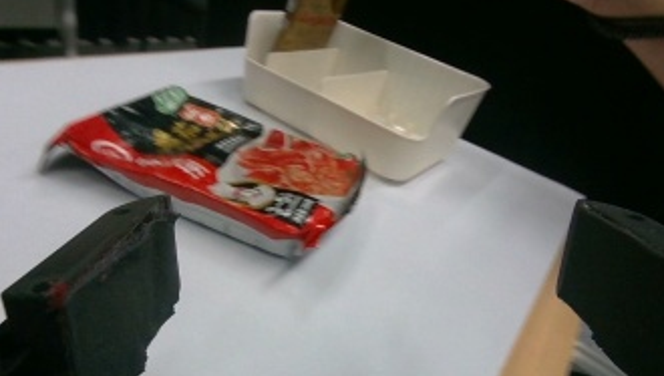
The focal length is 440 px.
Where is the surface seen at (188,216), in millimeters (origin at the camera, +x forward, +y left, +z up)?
(287, 95, -19)

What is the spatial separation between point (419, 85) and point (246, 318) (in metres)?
0.351

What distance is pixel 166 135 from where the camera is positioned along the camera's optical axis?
13.85 inches

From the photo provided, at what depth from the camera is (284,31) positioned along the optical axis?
0.459 metres

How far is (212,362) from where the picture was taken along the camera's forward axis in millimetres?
207

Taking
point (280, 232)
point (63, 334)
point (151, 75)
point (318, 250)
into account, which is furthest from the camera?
point (151, 75)

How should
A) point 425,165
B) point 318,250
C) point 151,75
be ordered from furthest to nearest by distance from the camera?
point 151,75 → point 425,165 → point 318,250

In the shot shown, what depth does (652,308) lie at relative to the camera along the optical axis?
0.239 ft

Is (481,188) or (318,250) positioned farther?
(481,188)

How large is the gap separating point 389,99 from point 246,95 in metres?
0.166

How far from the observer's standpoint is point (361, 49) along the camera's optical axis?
0.522m

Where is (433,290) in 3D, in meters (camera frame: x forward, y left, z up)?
(0.297, -0.069, -0.070)

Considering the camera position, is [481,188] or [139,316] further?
[481,188]

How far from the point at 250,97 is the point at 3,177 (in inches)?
9.79

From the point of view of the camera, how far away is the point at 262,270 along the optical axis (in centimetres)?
27.1

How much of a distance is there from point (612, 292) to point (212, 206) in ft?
0.750

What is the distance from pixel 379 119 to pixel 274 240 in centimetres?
30.3

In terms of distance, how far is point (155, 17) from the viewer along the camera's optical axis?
7.839 feet

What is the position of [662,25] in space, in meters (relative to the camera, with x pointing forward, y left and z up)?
(0.323, -0.242, 0.119)

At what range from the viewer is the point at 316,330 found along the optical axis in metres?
0.241

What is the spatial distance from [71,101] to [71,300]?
395 mm

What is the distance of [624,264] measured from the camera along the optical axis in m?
0.079
